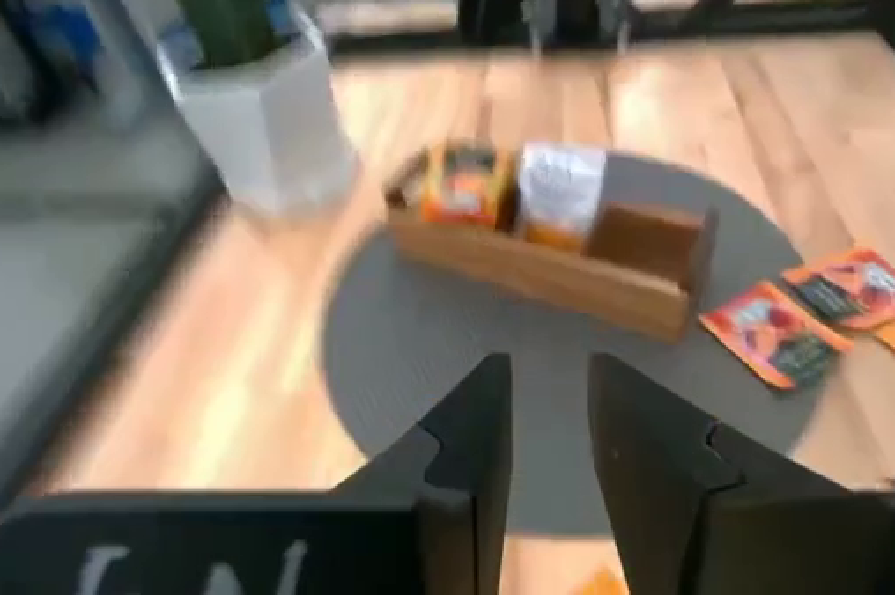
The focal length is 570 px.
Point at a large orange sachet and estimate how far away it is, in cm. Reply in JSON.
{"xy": [767, 330], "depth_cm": 39.4}
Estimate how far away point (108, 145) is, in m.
2.432
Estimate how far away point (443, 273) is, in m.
0.469
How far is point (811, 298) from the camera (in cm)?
41.1
